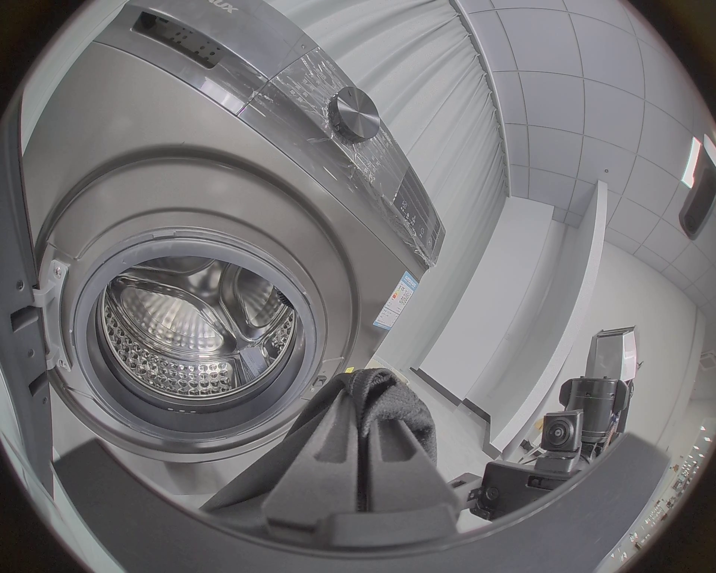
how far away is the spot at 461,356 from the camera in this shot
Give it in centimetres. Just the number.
206.9
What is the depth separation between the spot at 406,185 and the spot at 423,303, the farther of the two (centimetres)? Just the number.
139.3
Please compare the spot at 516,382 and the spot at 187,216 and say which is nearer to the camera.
spot at 187,216
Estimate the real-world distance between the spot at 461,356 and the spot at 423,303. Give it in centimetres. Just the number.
103.6
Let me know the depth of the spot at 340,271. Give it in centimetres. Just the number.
25.5
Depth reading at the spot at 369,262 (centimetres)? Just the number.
26.9
